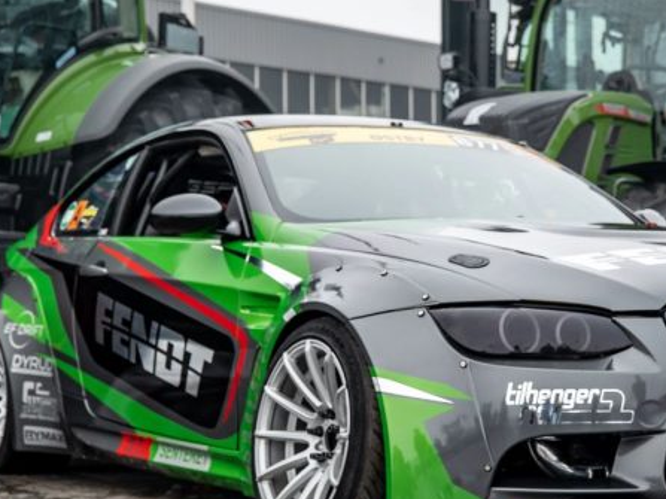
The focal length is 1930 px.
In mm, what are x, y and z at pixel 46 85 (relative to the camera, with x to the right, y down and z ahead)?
(-1711, -982, 11783)

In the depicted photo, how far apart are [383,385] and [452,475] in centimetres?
36

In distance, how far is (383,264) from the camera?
6185 mm

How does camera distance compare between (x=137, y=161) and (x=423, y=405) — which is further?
(x=137, y=161)

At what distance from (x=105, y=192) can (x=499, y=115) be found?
4.73 metres

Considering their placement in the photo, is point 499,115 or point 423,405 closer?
point 423,405

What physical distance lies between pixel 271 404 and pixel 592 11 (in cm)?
787

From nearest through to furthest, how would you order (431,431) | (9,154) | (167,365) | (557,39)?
(431,431) → (167,365) → (9,154) → (557,39)

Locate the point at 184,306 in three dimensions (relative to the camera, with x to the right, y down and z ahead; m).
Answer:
(-0.54, 0.21, 7.15)

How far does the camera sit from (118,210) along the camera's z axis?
8092mm

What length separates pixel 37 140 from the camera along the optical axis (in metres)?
11.5

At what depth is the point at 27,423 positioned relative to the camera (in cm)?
831

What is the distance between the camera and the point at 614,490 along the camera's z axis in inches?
223

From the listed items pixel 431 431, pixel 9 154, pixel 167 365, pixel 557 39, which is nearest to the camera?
pixel 431 431

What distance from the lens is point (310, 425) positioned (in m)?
6.20

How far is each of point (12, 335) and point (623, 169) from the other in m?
4.69

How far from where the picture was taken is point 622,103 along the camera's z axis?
12644 millimetres

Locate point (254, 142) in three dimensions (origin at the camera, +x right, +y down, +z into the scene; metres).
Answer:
(-0.30, -0.41, 7.46)

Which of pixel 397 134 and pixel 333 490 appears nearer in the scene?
pixel 333 490

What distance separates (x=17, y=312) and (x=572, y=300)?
3391mm

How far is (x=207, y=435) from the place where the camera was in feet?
22.5

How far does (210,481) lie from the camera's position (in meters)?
6.95

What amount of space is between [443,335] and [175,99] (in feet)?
21.9
